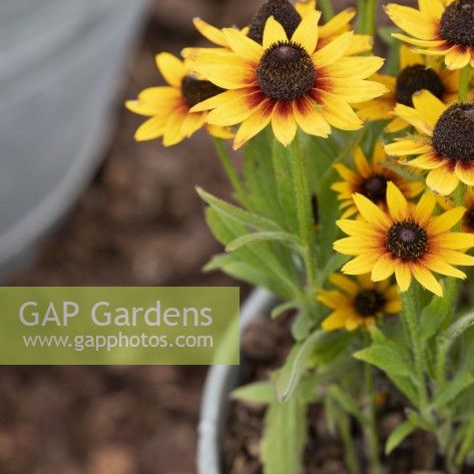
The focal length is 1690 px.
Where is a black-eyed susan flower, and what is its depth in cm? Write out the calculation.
Pixel: (286, 81)
Endpoints: (189, 65), (382, 85)
Size in the image = √((382 - 189)² + (85 - 65)²) = 194 px
Physical size ≈ 5.9 cm
Depth = focal length × physical size / size in the image = 1690 × 5.9 / 194 = 51.4 cm
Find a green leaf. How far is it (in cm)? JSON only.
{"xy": [284, 448], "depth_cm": 61.9}
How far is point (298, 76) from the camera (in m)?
0.509
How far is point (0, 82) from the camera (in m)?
0.823
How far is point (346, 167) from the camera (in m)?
0.564
